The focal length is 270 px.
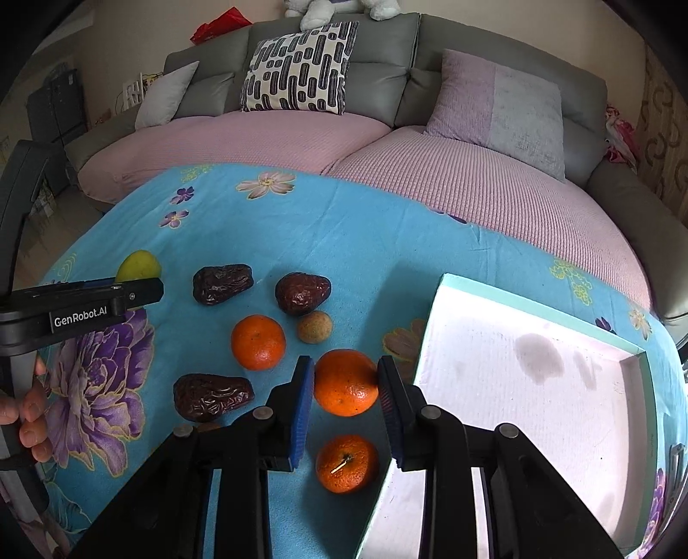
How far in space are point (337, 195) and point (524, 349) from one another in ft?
0.884

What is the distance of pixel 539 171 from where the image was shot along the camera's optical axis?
45.9cm

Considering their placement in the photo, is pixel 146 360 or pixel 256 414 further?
pixel 146 360

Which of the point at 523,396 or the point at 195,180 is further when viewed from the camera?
the point at 195,180

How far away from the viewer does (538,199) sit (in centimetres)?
35.6

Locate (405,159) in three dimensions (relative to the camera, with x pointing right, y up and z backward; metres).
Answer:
(0.112, 0.244, -0.418)

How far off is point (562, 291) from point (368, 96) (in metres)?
0.809

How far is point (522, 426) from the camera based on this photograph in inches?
5.51

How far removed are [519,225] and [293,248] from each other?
1.057 ft

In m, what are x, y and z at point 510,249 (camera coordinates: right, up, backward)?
(0.199, 0.055, -0.264)

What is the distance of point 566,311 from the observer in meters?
0.207

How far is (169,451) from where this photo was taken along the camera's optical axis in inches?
2.10

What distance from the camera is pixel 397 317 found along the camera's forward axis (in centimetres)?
20.6

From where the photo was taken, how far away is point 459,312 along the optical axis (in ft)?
0.671

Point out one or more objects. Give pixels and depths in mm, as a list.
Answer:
- orange tangerine (345, 382): 110 mm
- white tray (520, 387): 160 mm
- small tan fruit (314, 327): 181 mm

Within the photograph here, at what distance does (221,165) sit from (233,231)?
0.212 metres

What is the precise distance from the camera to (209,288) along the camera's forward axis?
193mm

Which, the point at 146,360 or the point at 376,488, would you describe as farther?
the point at 146,360
